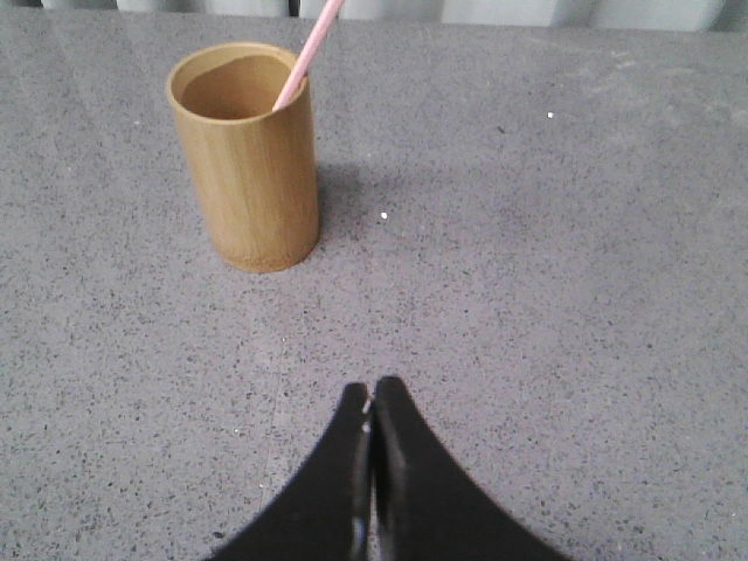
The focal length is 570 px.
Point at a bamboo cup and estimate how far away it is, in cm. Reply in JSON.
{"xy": [248, 151], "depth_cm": 31.6}
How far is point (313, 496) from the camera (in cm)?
7.4
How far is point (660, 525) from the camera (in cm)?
30.4
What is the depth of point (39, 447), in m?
0.32
